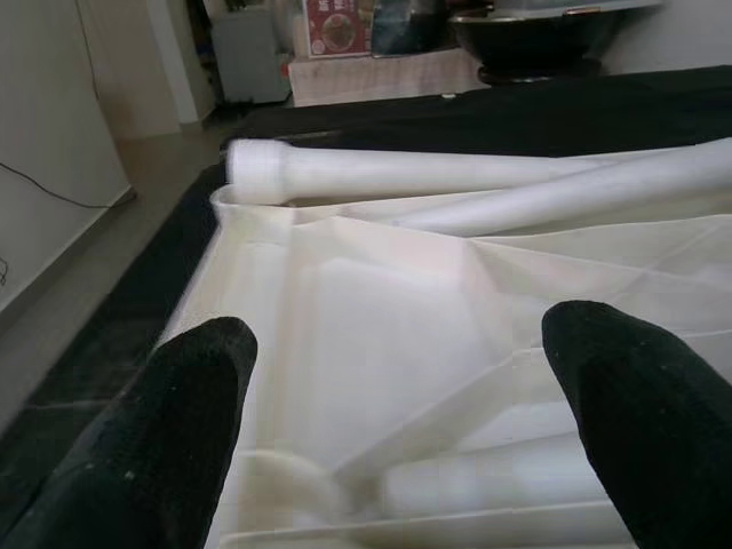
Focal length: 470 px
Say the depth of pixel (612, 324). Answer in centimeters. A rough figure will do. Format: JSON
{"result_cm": 8}

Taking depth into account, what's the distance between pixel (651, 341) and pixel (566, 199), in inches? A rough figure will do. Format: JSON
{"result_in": 10}

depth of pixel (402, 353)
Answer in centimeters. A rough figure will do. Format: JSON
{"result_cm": 22}

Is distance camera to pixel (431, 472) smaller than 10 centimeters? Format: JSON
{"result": false}

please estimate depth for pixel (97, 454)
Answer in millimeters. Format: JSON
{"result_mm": 59}

